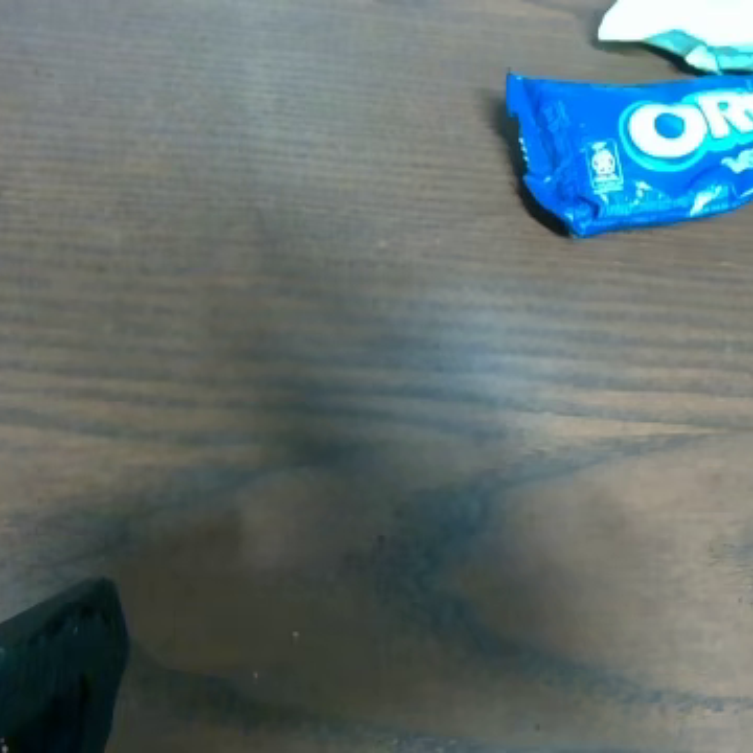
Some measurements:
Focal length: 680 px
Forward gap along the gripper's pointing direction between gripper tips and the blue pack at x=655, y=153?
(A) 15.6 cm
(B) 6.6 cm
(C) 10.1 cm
A
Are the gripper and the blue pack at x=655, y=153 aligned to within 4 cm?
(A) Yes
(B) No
B
